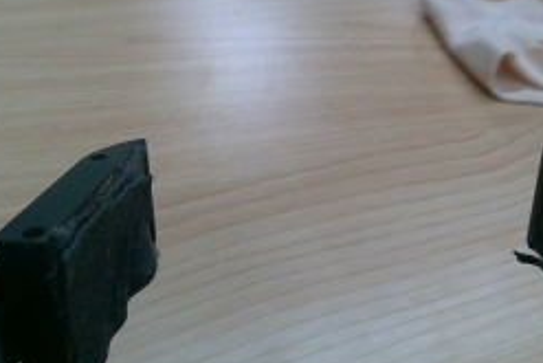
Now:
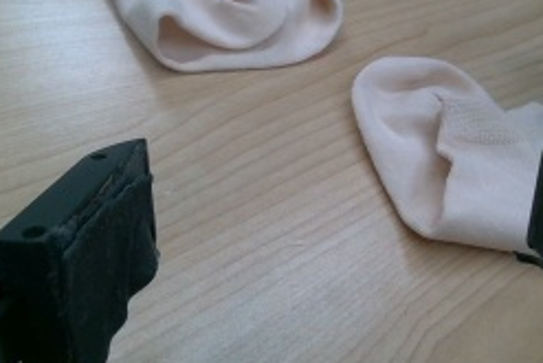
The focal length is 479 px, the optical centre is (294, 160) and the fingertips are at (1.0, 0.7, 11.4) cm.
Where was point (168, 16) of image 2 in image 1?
[509, 54]
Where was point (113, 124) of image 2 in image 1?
[459, 132]
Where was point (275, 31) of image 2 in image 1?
out of view
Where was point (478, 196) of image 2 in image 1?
out of view
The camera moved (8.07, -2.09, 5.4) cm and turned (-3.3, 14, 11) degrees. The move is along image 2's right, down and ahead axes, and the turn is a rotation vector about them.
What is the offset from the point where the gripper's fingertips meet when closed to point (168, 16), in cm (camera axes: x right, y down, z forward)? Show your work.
In image 1: (509, 54)
Lens distortion: small
Without the rotation = (509, 54) rotated by (3.3, -14, -11) degrees = (358, 7)
Disparity in x = 358 - 168 = 190 px
Pixels from centre = 358 - 294 = 64 px
Depth = (focal length × move right - pixels from centre × move ahead) / disparity = (479 × 8.07 - 64 × 5.4) / 190 = (3865.53 - 345.6) / 190 = 3519.93 / 190 = 18.5 cm
Right of the camera = (x - centre x) × depth / focal length = (168 - 294) × 18.5 / 479 = -4.9 cm
Down from the camera = (y - centre y) × depth / focal length = (16 - 160) × 18.5 / 479 = -5.6 cm
Offset = (right, down, depth) - fingertips = (-4.9, -5.6, 18.5) - (1.0, 0.7, 11.4) = (-5.9, -6.3, 7.1) cm
Between the fingers? no
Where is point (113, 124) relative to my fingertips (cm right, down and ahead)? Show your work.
In image 1: (459, 132)
Lens distortion: small
Without the rotation = (459, 132) rotated by (3.3, -14, -11) degrees = (327, 88)
Disparity in x = 327 - 113 = 214 px
Pixels from centre = 327 - 294 = 33 px
Depth = (focal length × move right - pixels from centre × move ahead) / disparity = (479 × 8.07 - 33 × 5.4) / 214 = (3865.53 - 178.2) / 214 = 3687.33 / 214 = 17.2 cm
Right of the camera = (x - centre x) × depth / focal length = (113 - 294) × 17.2 / 479 = -6.5 cm
Down from the camera = (y - centre y) × depth / focal length = (124 - 160) × 17.2 / 479 = -1.3 cm
Offset = (right, down, depth) - fingertips = (-6.5, -1.3, 17.2) - (1.0, 0.7, 11.4) = (-7.5, -2.0, 5.8) cm
Between the fingers? no
